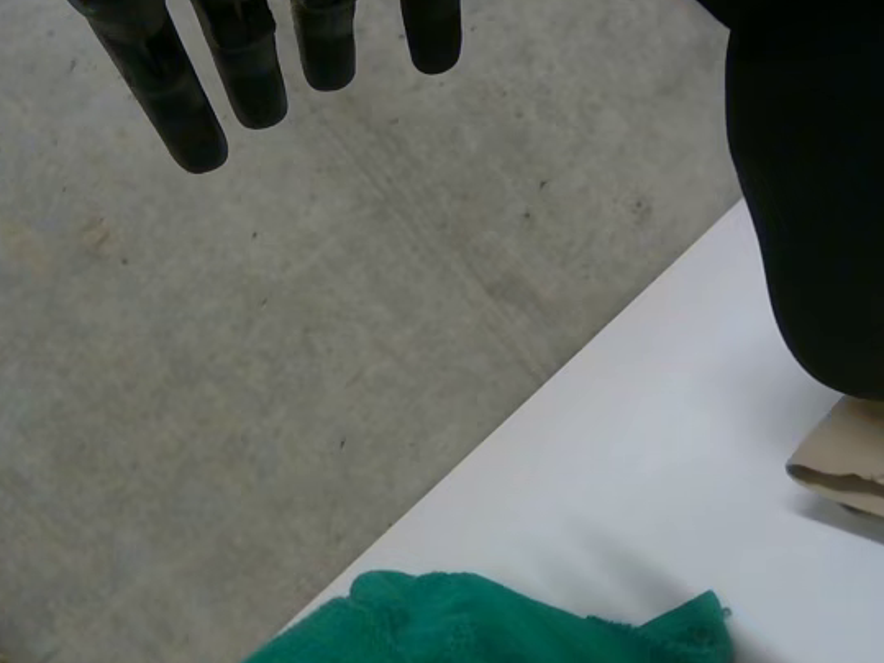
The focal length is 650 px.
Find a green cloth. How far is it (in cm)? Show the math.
Pixel: (468, 645)
Opposite edges: (277, 636), (730, 636)
Size in pixels = 730 - 277 = 453 px
True size ≈ 21.6 cm
Distance = focal length × true size / size in pixels = 650 × 21.6 / 453 = 31.0 cm
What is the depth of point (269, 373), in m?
0.644
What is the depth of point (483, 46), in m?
0.689
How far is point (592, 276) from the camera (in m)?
0.722
